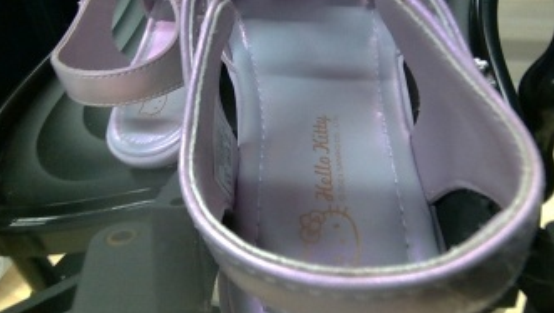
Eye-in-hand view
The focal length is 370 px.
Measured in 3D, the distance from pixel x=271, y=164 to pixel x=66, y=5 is 117 centimeters.
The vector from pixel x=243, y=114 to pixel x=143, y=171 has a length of 9 centimeters.
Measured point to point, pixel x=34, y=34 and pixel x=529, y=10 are 163 centimeters apart.
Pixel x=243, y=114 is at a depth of 11 centimeters.
